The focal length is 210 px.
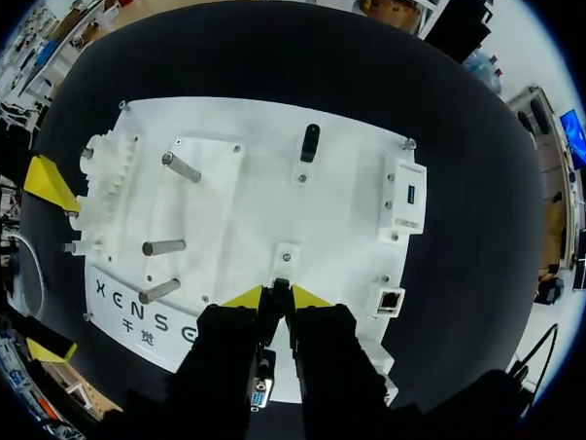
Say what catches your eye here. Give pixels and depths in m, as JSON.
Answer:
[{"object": "Ethernet plug", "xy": [279, 289], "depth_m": 0.118}]

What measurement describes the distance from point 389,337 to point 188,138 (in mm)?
235

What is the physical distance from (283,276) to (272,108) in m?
0.128

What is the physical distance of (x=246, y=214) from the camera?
0.459 feet

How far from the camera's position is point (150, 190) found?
0.447 ft

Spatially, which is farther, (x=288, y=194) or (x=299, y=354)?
(x=288, y=194)

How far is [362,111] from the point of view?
0.508 feet

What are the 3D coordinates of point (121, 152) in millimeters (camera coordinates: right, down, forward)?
(-146, -57, 124)

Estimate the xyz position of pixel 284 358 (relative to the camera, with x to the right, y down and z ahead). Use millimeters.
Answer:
(-6, 108, 134)

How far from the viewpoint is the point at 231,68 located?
153mm

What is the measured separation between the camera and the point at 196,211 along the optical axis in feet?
0.441

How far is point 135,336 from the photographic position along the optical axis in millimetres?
126

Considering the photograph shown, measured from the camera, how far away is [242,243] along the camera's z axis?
0.456ft

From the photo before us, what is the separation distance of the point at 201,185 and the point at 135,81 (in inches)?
7.42

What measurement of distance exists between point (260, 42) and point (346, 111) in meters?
0.125

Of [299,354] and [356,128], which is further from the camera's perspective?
[356,128]

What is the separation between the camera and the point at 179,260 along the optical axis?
131 mm

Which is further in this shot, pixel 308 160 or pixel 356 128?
pixel 356 128
